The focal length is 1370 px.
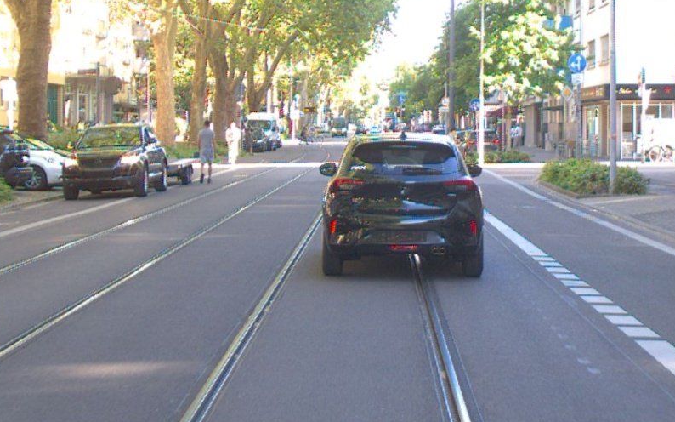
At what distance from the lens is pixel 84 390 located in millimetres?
8235

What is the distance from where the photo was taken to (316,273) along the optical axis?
14.7 m

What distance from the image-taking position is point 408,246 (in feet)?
44.2

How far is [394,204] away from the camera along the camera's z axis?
44.8 feet

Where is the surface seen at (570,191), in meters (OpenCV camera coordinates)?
(6.03, -0.48, 35.29)

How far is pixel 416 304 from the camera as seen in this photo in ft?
40.0

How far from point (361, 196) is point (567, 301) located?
2409mm

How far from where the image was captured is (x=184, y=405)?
7.80 meters

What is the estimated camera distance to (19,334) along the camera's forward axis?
10562mm

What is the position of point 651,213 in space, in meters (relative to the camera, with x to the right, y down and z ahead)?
(6.10, 0.04, 26.42)

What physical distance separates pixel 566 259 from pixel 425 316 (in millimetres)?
5748

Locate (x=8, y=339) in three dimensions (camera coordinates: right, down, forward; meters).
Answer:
(-2.41, 0.90, 10.29)

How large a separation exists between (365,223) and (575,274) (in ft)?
8.89

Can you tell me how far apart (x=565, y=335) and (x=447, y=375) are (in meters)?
1.98

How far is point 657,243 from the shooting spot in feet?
65.3

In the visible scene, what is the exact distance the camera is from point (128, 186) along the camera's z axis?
32.3 metres
